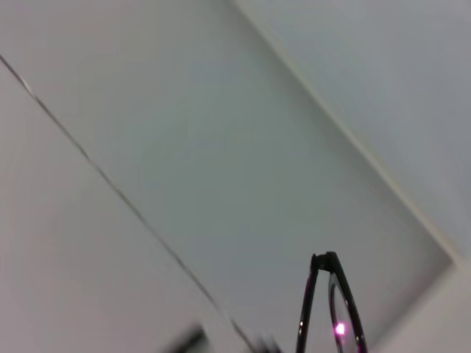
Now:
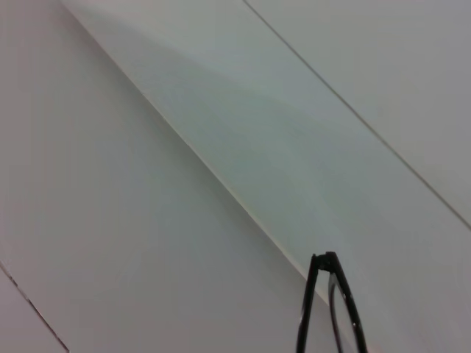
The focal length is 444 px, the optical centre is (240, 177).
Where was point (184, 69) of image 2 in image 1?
out of view
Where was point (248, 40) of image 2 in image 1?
out of view
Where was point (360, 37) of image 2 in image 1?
out of view
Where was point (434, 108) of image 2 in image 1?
out of view
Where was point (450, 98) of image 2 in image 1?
out of view
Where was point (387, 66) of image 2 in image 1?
out of view
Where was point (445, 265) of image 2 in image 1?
out of view
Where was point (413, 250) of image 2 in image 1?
out of view
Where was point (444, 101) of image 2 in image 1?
out of view
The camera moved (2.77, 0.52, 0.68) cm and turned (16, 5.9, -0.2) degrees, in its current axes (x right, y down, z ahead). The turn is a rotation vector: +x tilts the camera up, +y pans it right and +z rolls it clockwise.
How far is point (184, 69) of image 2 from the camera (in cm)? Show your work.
In image 1: out of view, so can't triangulate
Depth by eye ~ 52.9 cm
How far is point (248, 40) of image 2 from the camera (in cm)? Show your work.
In image 1: out of view, so can't triangulate
Depth by eye ~ 49.4 cm
